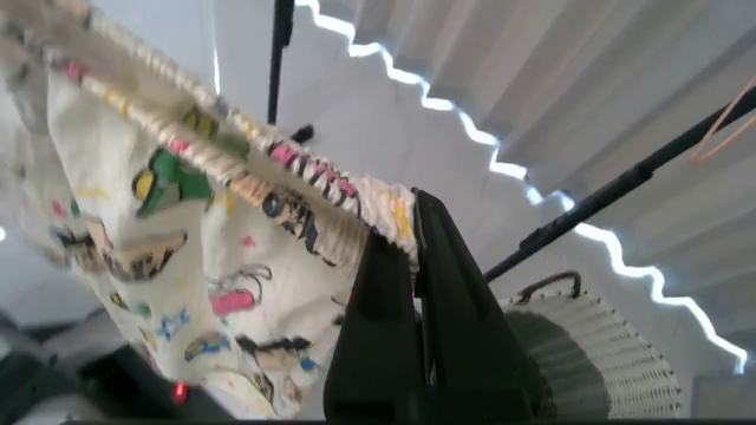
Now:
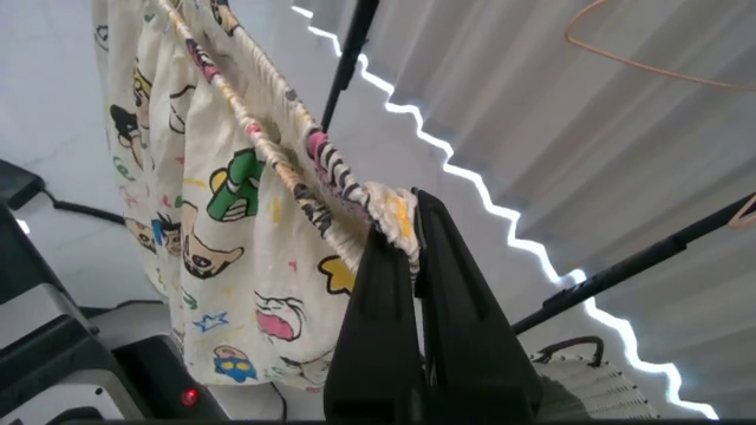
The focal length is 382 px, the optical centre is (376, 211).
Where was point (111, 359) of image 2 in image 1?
[77, 382]
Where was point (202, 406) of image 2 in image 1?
[194, 398]
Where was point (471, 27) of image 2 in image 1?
out of view
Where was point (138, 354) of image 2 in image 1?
[118, 361]
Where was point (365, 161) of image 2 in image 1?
[333, 119]
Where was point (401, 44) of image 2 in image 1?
out of view
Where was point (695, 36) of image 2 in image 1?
out of view
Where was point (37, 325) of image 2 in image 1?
out of view
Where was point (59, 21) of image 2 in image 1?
out of view
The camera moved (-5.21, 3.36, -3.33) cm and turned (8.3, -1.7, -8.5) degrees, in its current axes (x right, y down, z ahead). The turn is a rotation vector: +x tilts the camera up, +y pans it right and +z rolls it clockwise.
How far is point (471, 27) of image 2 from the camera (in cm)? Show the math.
Same point in image 1: out of view, so can't triangulate
Depth ≈ 126.1 cm
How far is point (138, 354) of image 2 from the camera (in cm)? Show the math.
Same point in image 1: (118, 361)
Lens distortion: small
Corrected for the turn = (118, 361) rotated by (-8.3, 1.7, 8.5) degrees = (95, 383)
Shift in x = 95 − 138 = -43 px
Pixels from centre = 95 − 376 = -281 px
Depth = (focal length × move right − pixels from centre × move ahead) / shift = (382 × (-5.21) − (-281) × (-3.33)) / (-43) = (-1990.22 − 935.73) / (-43) = -2925.95 / (-43) = 68.0 cm
